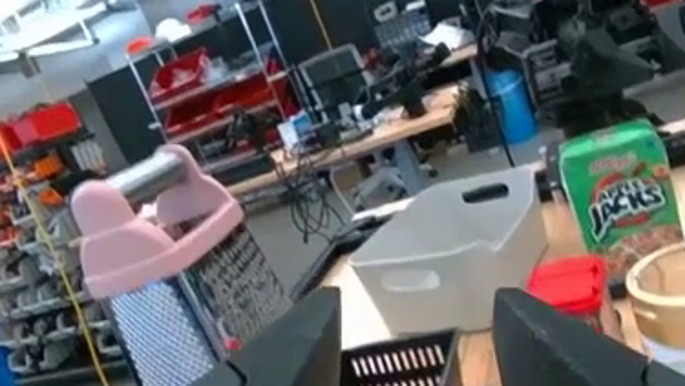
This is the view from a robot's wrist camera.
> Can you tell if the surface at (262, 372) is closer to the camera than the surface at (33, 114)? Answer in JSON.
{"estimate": true}
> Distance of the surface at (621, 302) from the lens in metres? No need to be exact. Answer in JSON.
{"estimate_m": 0.5}
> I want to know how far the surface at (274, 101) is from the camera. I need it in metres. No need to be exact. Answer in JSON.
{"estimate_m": 5.0}
